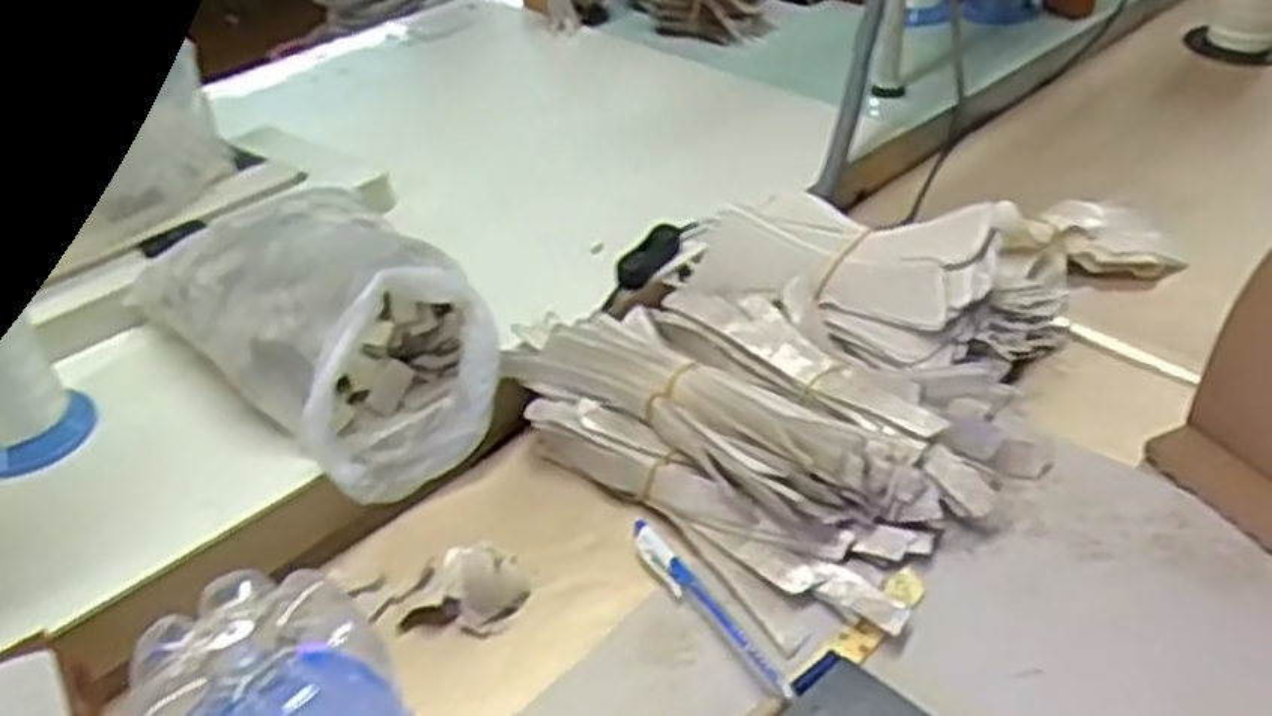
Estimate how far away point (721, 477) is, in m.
0.56
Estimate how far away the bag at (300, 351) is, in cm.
64.1
